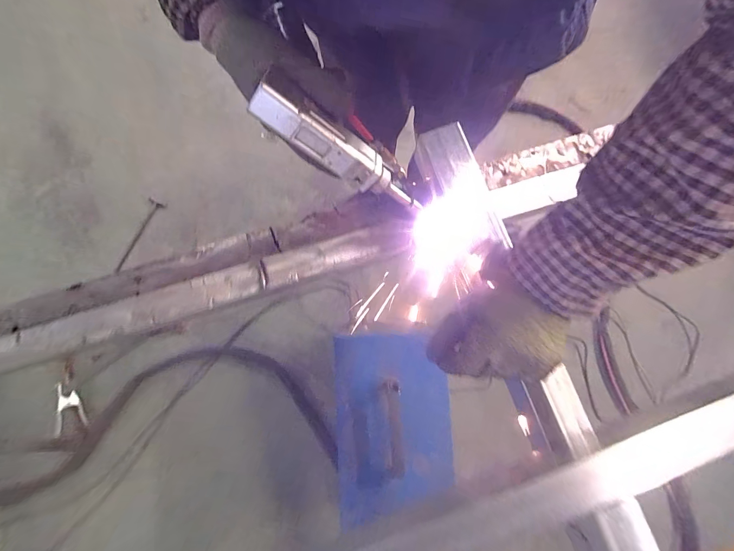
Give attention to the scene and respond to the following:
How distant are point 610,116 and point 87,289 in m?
1.758

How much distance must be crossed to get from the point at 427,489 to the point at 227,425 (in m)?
0.811

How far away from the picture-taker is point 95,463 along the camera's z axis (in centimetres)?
103.3

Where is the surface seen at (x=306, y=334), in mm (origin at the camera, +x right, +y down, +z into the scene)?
(-216, 210, 1126)

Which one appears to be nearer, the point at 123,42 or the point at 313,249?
the point at 313,249

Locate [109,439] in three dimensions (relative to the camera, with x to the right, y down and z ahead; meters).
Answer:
(-0.863, 0.548, 1.067)

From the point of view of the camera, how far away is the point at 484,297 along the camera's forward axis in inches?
12.19

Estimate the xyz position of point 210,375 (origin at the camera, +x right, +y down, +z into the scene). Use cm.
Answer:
(-54.2, 34.5, 110.2)

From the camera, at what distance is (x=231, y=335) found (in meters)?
1.092

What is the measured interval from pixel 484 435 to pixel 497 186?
3.035 feet

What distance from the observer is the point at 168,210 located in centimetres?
120.9

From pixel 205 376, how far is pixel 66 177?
92.4 centimetres

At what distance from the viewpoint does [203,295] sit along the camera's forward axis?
0.389m

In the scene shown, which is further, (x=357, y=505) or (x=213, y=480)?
(x=213, y=480)

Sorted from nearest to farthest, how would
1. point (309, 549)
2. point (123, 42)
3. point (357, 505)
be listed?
1. point (357, 505)
2. point (309, 549)
3. point (123, 42)

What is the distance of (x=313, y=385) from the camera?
1.092 m

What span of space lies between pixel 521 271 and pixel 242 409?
3.795ft

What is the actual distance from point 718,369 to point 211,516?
6.245 feet

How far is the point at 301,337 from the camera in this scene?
1125 mm

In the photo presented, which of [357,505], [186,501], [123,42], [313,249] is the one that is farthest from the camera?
[123,42]

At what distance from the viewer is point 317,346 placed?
1.115m

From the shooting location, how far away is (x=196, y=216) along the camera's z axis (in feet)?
3.872
